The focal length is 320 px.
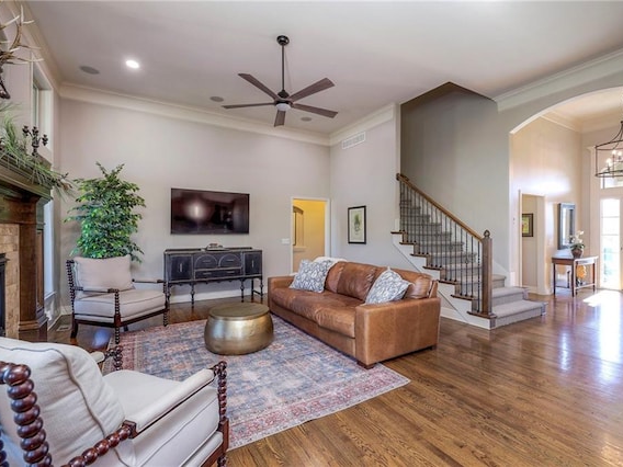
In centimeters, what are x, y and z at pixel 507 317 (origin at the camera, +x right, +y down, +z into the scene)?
(277, 118, 445)

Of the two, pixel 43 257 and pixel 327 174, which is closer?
pixel 43 257

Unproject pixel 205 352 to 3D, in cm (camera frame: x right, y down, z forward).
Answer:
(-113, 127, 347)

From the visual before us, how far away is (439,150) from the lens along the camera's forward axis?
6613 millimetres

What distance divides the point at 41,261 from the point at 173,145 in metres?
2.75

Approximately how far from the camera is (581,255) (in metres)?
6.69

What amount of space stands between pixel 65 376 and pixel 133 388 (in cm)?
80

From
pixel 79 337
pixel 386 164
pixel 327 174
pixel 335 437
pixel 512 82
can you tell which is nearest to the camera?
pixel 335 437

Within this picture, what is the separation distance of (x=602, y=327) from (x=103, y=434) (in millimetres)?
5714

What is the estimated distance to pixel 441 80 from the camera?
15.9 feet

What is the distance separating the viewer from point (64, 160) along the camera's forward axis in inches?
201

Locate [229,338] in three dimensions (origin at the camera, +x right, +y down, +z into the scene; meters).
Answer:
(-0.83, 1.07, 3.30)

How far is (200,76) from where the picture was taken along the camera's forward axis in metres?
4.76

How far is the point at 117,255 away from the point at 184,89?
2798 mm

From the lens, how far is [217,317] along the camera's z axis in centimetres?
336

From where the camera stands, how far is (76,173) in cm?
517

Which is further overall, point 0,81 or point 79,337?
point 79,337

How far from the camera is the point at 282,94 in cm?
375

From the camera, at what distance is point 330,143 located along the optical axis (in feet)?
24.9

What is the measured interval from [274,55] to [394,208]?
3225mm

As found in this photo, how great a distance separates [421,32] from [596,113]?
5887mm

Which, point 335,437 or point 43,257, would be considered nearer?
point 335,437

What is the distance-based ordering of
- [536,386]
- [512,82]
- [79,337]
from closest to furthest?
[536,386] < [79,337] < [512,82]
